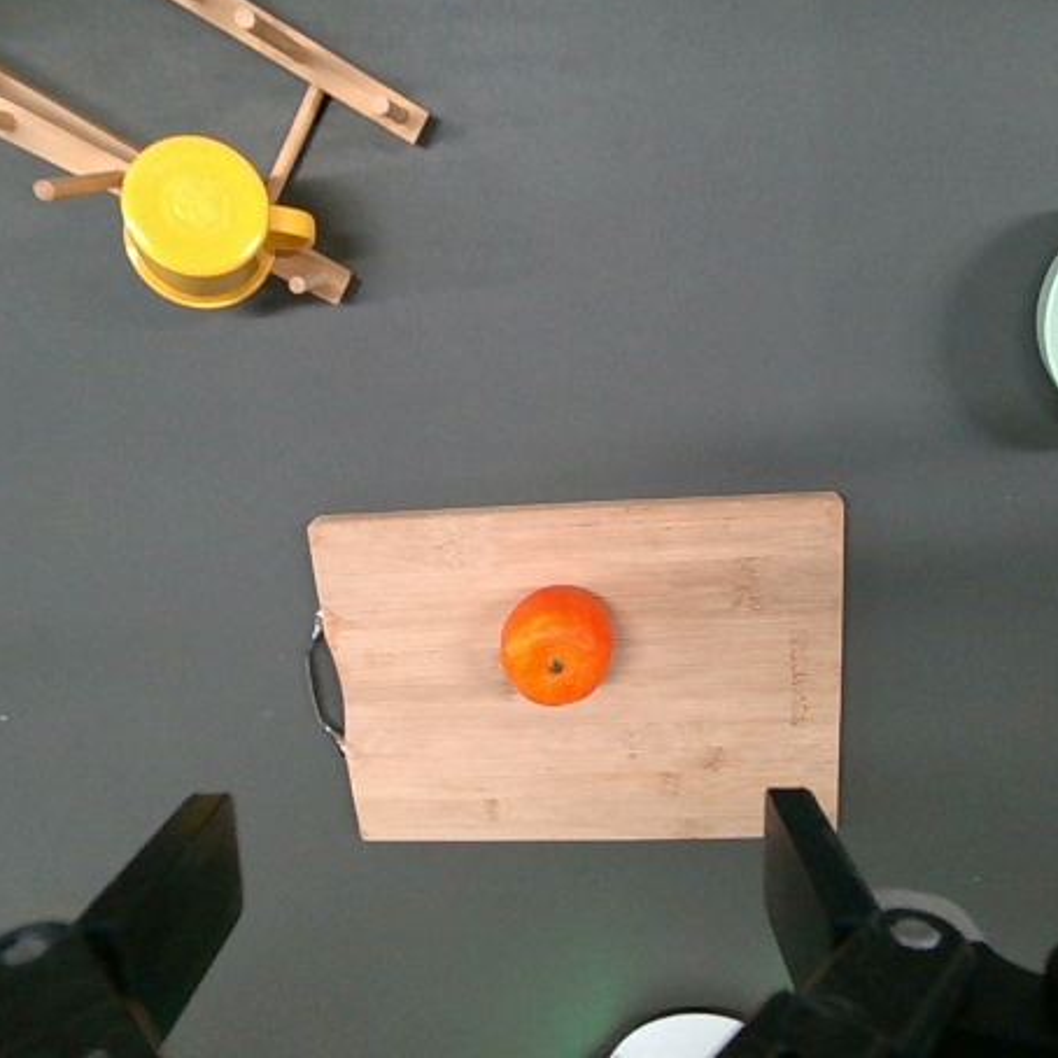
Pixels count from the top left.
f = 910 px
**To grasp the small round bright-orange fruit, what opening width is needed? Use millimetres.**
~65mm

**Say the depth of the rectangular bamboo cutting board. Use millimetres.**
~589mm

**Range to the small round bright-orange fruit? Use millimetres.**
~519mm

